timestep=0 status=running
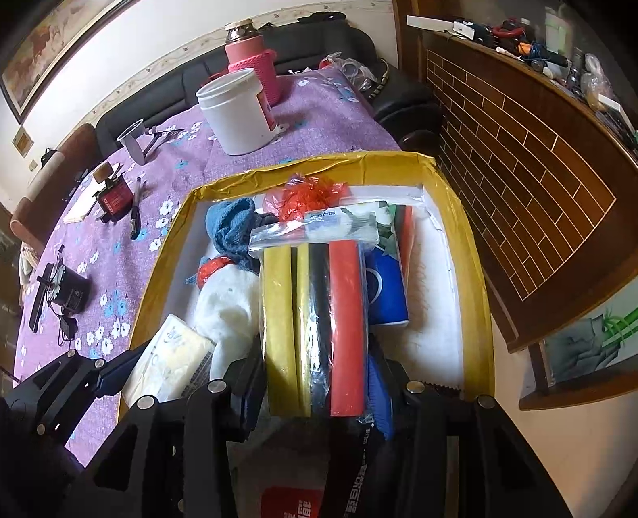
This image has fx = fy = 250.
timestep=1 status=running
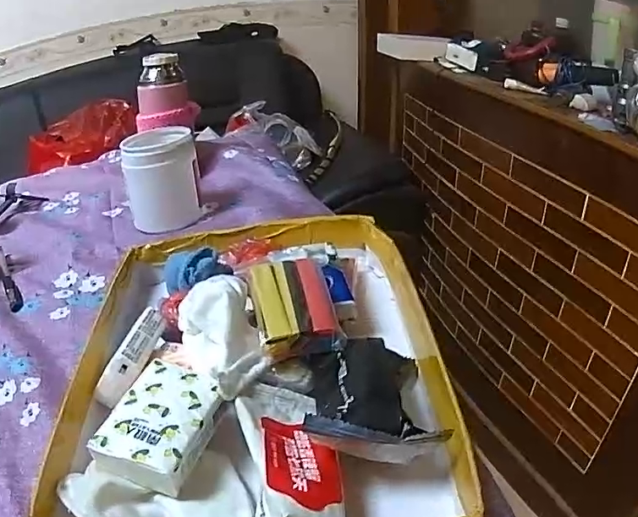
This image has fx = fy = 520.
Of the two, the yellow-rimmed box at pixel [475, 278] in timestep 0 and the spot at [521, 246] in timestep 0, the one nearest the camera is the yellow-rimmed box at pixel [475, 278] in timestep 0.
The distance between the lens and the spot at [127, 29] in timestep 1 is 66.1 inches.
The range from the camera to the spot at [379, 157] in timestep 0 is 7.2 inches.
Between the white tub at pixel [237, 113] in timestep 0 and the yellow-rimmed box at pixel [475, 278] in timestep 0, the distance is 11.8 inches.
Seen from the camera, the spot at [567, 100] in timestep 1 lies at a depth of 35.2 inches.
